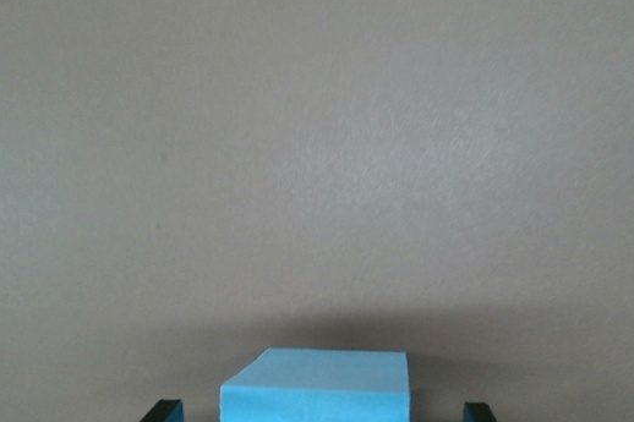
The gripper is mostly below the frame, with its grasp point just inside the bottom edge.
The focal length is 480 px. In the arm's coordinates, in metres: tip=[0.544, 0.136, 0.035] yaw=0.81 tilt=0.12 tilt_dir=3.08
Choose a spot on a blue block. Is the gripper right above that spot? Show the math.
Blue block: at (315, 420)
Going straight down, the gripper lands at: (325, 412)
Gap right in the image ≈ 0.001 m
Gap up in the image ≈ 0.008 m
Image right, in the arm's axes = (cos(yaw), sin(yaw)) = (cos(0.81), sin(0.81)) = (0.689, 0.724)
Image up, in the arm's axes = (-sin(yaw), cos(yaw)) = (-0.724, 0.689)
Move = gap right × image right + gap up × image up = 0.001 × (0.689, 0.724) + 0.008 × (-0.724, 0.689) = (-0.005, 0.006) m
New position = tip + move = (0.544, 0.136) + (-0.005, 0.006) = (0.539, 0.142) m
Distance to move = √((-0.005)² + 0.006²) = 0.008 m
Lined up (within 0.02 m)? 0.008 < 0.02, so yes
